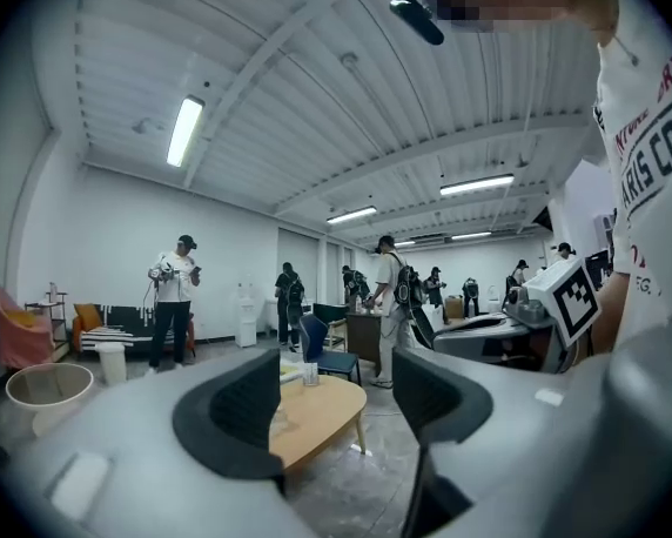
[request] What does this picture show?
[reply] A wide-angle view from between your gripper's jaws shows a white-walled room where several people, many wearing caps and backpacks, stand among tables, chairs and other furniture.
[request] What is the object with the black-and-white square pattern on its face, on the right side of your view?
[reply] A cube with a fiducial marker
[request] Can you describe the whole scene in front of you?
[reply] You are looking through a fisheye lens into a large room with white walls, a ribbed white ceiling and bright strip lights. Several people in dark caps stand around the room, some wearing backpacks, and someone in a white printed shirt is close by on the right. A light wooden table and a blue chair are in the middle, with a black-and-white draped sofa and a white bin on the left.
[request] What distance separates the spot at <220, 169> from the camera? Use a full sentence.
[reply] The distance between the lens and the spot at <220, 169> is 2.40 metres.
